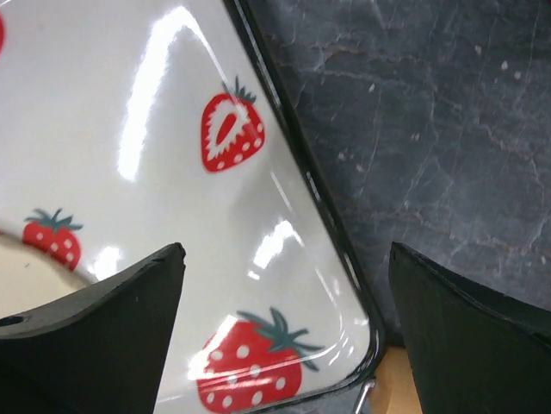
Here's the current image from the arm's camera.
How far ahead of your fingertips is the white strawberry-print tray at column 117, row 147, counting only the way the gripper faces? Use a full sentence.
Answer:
The along-axis distance from the fingertips to the white strawberry-print tray at column 117, row 147 works out to 0.055m.
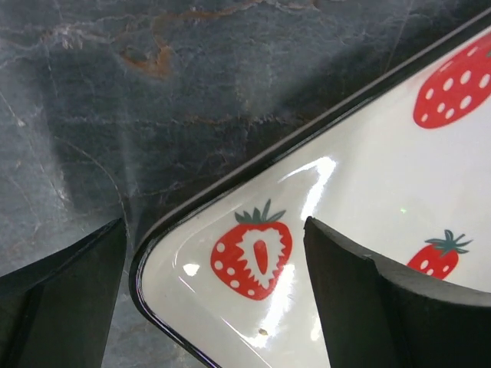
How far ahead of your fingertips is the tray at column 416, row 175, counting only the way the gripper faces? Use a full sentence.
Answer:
The along-axis distance from the fingertips to the tray at column 416, row 175 works out to 0.040m.
